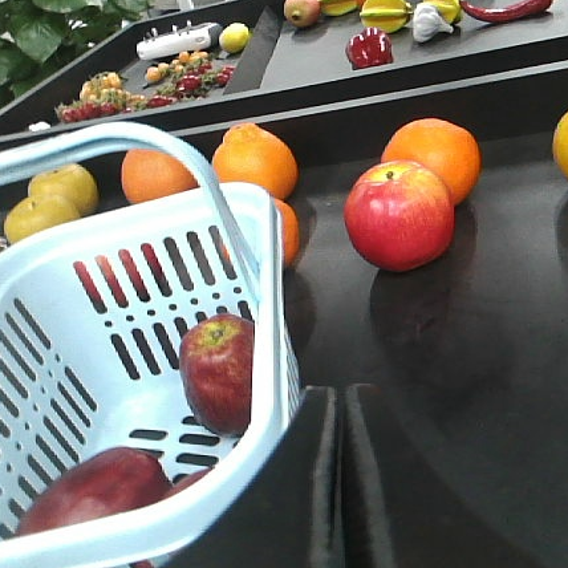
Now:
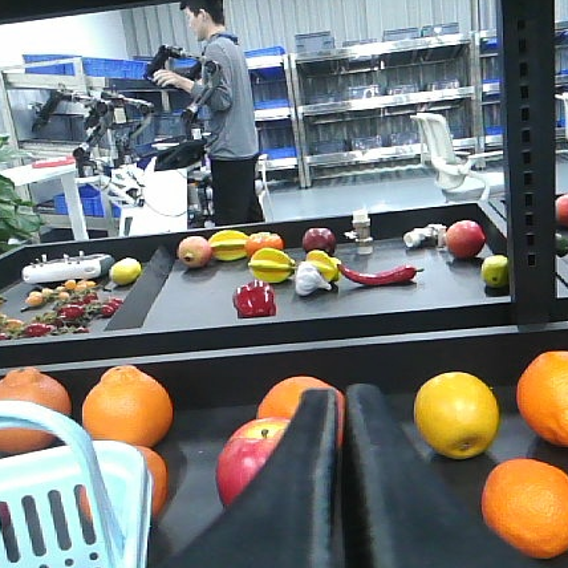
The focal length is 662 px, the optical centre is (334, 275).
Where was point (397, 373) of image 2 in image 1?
[532, 110]
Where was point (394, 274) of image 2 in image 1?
[526, 4]
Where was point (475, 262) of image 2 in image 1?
out of view
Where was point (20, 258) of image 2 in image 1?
[133, 34]
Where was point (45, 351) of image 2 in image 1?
[170, 119]
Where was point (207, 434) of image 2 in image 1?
[334, 187]
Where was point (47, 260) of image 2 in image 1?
[157, 34]
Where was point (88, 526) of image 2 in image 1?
[227, 263]
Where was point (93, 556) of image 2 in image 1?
[237, 290]
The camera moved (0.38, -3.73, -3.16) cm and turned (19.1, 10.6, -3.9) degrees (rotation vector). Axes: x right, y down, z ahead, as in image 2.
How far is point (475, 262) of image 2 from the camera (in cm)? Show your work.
In image 1: out of view, so can't triangulate
Depth by eye ~ 130.0 cm
